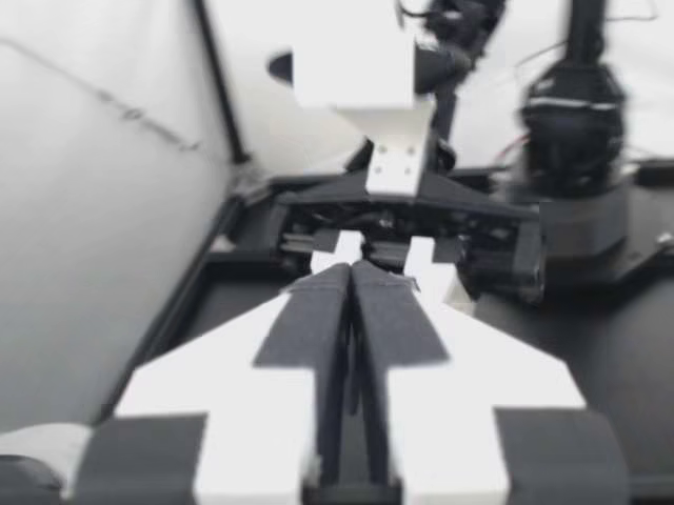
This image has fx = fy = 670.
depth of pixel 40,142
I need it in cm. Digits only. 49.3
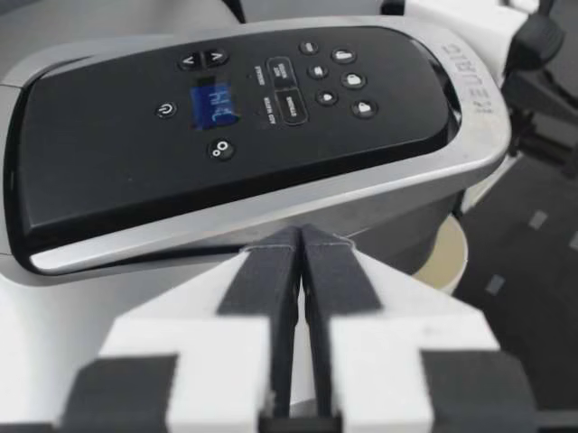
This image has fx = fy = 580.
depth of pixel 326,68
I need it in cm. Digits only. 23.7
